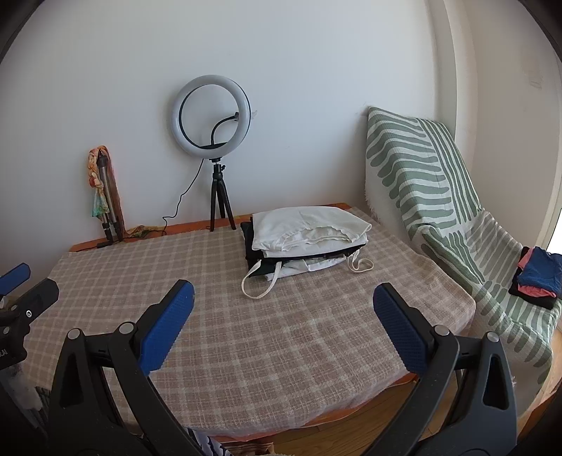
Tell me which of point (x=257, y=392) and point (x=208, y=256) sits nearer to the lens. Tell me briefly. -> point (x=257, y=392)
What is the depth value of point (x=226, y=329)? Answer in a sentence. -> The depth is 34.8 centimetres.
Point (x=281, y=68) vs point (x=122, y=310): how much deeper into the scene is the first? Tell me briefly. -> 23.6 centimetres, approximately.
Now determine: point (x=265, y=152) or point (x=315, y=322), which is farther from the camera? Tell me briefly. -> Point (x=265, y=152).
